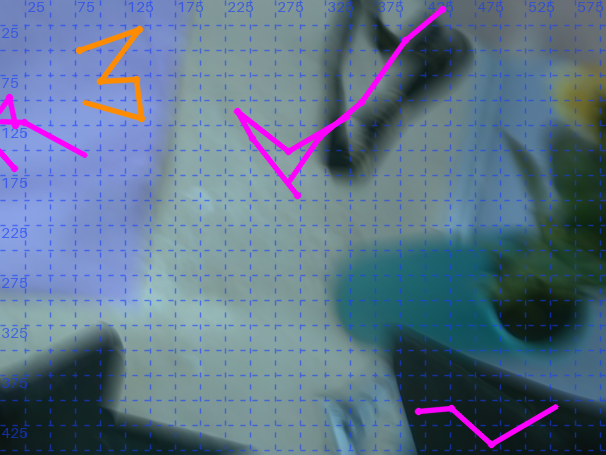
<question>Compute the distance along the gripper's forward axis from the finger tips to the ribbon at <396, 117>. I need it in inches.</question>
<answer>Close to 14.3 in.</answer>
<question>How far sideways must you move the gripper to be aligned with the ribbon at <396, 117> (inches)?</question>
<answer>Best guess: 6.0 in right.</answer>
